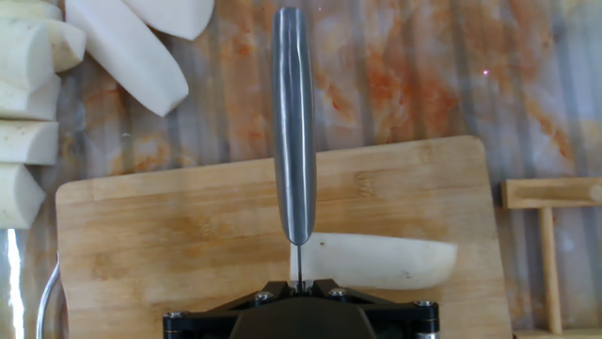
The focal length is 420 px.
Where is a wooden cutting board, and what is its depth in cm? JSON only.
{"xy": [174, 243], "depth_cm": 33.2}
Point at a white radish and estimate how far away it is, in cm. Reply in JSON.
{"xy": [372, 262], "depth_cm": 29.7}
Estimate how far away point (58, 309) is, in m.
0.347
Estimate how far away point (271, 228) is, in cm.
32.8
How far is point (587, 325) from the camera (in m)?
0.324
